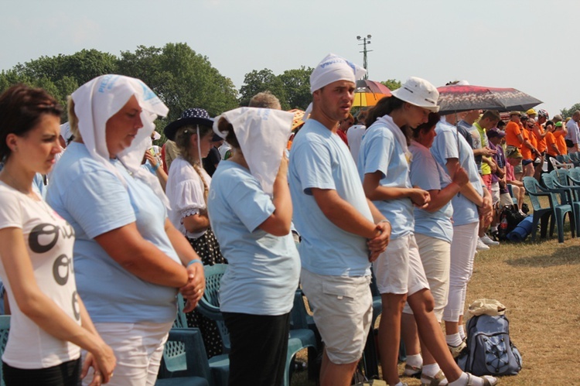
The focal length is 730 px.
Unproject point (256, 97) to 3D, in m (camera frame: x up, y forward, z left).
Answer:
(0.62, 4.67, 0.22)

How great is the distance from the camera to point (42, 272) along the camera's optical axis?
2.16 m

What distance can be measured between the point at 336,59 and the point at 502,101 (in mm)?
2784

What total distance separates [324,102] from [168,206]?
114cm

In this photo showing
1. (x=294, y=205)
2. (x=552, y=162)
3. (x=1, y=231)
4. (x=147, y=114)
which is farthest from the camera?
(x=552, y=162)

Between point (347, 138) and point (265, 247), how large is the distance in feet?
17.1

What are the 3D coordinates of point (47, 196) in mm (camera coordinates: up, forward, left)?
(-13, 2479, 828)

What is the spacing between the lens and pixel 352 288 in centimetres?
356

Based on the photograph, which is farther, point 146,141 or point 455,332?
point 455,332

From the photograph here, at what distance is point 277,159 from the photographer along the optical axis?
3.09 m

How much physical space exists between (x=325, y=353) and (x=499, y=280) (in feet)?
15.8

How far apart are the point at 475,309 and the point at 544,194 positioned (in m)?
6.25

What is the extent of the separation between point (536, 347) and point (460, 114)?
2.09m

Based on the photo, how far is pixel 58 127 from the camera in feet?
7.50

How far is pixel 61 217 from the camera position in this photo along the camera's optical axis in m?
2.27

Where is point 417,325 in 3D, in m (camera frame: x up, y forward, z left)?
(-0.82, 4.50, -0.79)

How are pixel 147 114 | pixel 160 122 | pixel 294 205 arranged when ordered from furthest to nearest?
pixel 160 122
pixel 294 205
pixel 147 114

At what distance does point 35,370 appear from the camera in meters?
2.12

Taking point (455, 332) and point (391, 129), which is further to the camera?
point (455, 332)

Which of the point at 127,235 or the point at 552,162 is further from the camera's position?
the point at 552,162

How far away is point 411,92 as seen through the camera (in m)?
4.41

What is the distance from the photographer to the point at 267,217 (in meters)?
2.98

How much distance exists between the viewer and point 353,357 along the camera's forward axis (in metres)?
3.67
